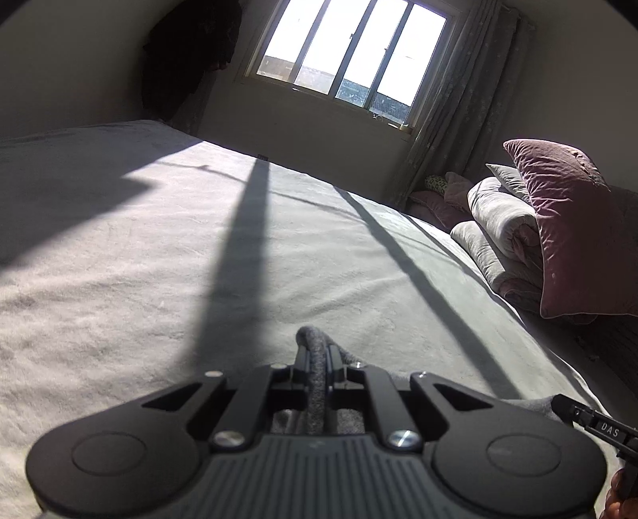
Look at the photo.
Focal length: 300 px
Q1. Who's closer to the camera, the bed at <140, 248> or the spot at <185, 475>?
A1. the spot at <185, 475>

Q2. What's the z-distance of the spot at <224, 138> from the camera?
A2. 198.6 cm

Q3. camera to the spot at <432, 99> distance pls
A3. 172.4 cm

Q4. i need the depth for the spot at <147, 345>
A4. 18.3 cm

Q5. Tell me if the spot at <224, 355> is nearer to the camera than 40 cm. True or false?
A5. true

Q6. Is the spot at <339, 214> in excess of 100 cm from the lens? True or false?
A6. false

